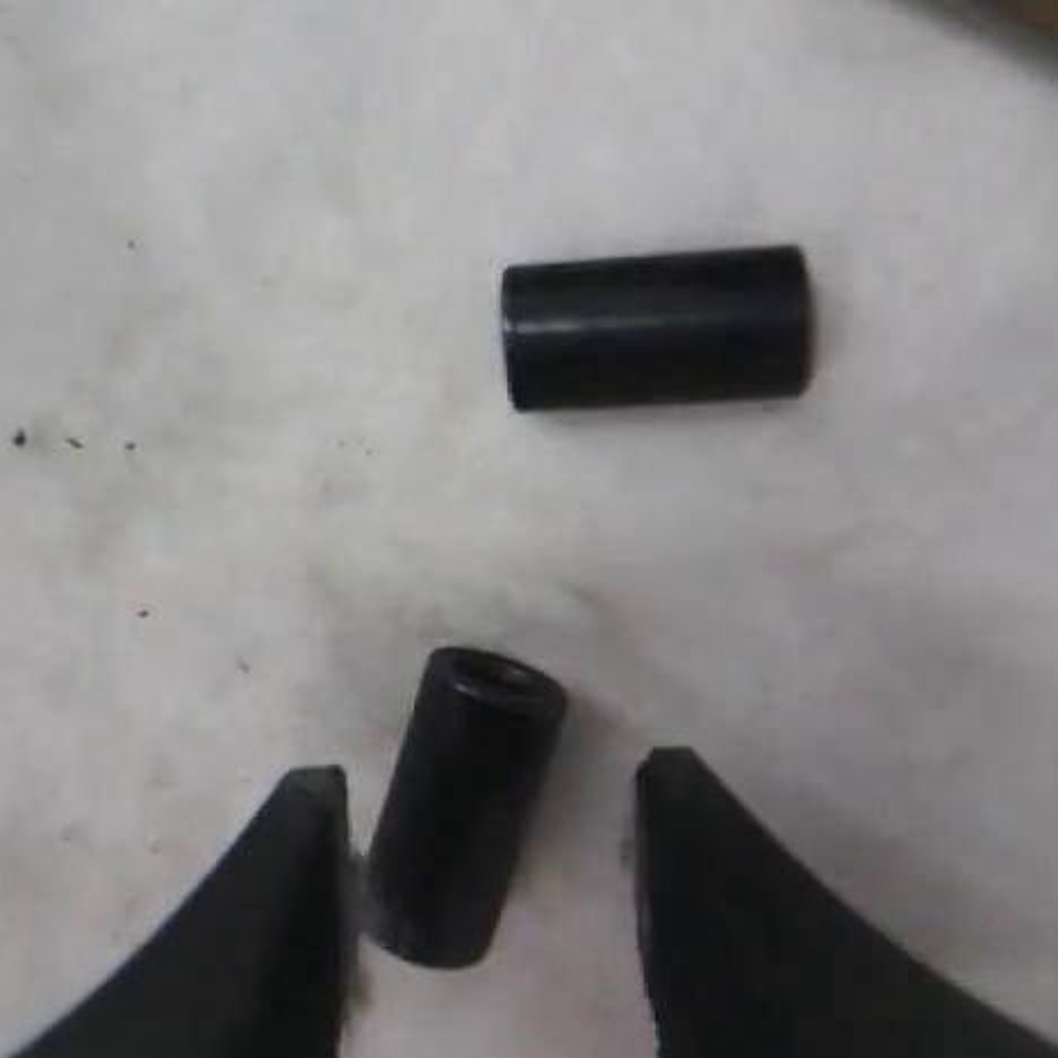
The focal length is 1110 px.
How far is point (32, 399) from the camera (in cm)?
13.7
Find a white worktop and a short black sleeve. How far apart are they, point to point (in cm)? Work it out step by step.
White worktop: at (19, 276), depth: about 13.5 cm
Short black sleeve: at (451, 849), depth: about 12.7 cm
Gap in the image plane: about 8.4 cm
Depth gap = 13.5 - 12.7 = 0.8 cm
Distance = sqrt(gap in the image plane^2 + depth gap^2) = sqrt(8.4^2 + 0.8^2) = 8.4 cm
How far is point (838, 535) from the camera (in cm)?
13.2
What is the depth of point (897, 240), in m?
0.126
